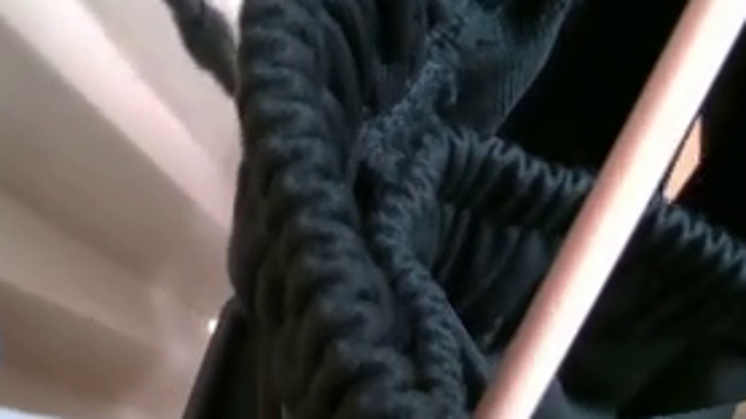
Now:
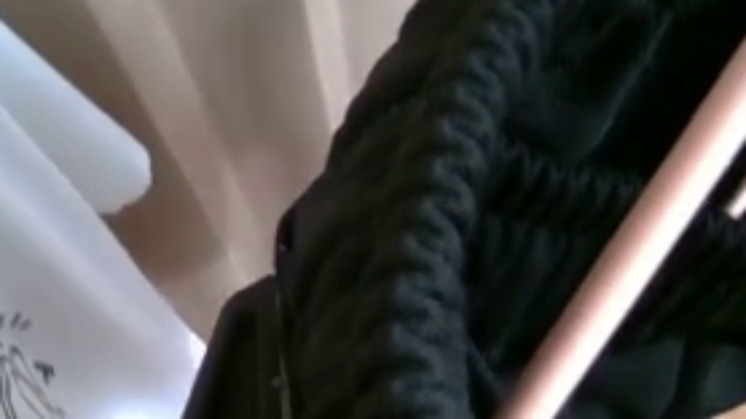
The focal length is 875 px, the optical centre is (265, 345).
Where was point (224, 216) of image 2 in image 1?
[109, 305]
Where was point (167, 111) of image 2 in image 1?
out of view
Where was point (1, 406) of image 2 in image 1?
out of view
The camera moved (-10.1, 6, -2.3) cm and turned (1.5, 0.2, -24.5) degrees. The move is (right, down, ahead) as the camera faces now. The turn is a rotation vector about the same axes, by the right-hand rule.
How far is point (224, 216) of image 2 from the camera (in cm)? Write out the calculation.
In image 1: (109, 305)
Lens distortion: small
With the camera's turn undone = (109, 305) rotated by (-1.5, -0.2, 24.5) degrees = (132, 266)
Shift in x = 132 - 224 = -92 px
Pixels from centre = 132 - 265 = -133 px
Depth = (focal length * move right - pixels from centre * move ahead) / shift = (875 * (-10.1) - (-133) * (-2.3)) / (-92) = (-8837.5 - 305.9) / (-92) = -9143.4 / (-92) = 99.4 cm
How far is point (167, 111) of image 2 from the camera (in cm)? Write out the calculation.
In image 1: out of view, so can't triangulate
Estimated depth ≈ 82.2 cm
